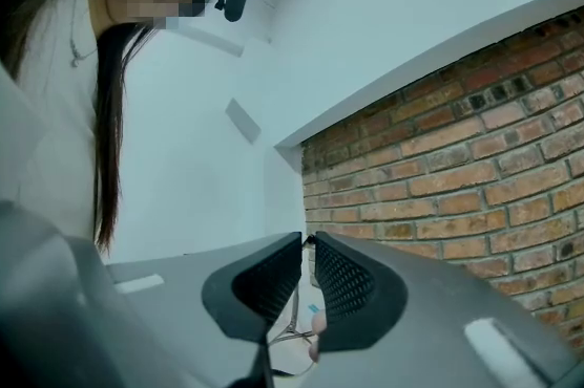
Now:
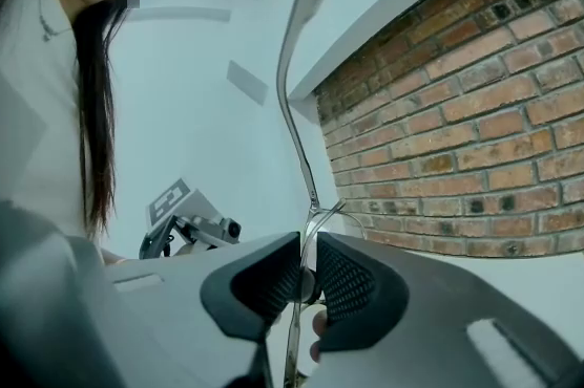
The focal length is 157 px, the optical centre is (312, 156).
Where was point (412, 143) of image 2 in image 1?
[379, 208]
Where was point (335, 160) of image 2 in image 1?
[310, 210]
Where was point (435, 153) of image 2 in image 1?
[398, 221]
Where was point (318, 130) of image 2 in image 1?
[299, 179]
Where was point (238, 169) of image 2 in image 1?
[217, 202]
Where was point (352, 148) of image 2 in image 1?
[326, 202]
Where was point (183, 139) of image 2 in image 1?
[170, 161]
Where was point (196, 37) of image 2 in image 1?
[207, 64]
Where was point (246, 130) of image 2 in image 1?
[232, 167]
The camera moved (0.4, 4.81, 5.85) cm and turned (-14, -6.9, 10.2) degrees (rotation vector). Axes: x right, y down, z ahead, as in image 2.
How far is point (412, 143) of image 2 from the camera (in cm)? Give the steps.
In image 1: (379, 208)
Lens distortion: too large to triangulate
Depth ≈ 41.9 cm
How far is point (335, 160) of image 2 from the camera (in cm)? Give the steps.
In image 1: (310, 210)
Lens distortion: small
Corrected for the turn = (310, 210) rotated by (14, 6.9, -10.2) degrees = (334, 168)
Parallax in y = 168 - 160 = 8 px, too small to triangulate
Depth ≈ 72.1 cm
